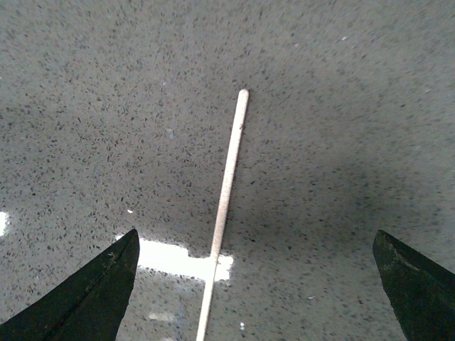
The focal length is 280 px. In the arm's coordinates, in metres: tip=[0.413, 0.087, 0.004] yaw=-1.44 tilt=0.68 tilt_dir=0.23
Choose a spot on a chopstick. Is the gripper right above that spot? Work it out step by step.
Chopstick: at (226, 199)
Spot straight below the gripper: (248, 227)
Gap right in the image ≈ -0.017 m
Gap up in the image ≈ 0.018 m
Image right, in the arm's axes = (cos(yaw), sin(yaw)) = (cos(-1.44), sin(-1.44)) = (0.130, -0.991)
Image up, in the arm's axes = (-sin(yaw), cos(yaw)) = (0.991, 0.130)
Move = gap right × image right + gap up × image up = -0.017 × (0.130, -0.991) + 0.018 × (0.991, 0.130) = (0.016, 0.019) m
Goal = tip + move = (0.413, 0.087) + (0.016, 0.019) = (0.429, 0.106) m
Length of the move = √(0.016² + 0.019²) = 0.025 m
Lined up (within 0.02 m)? 0.025 ≥ 0.02, so no
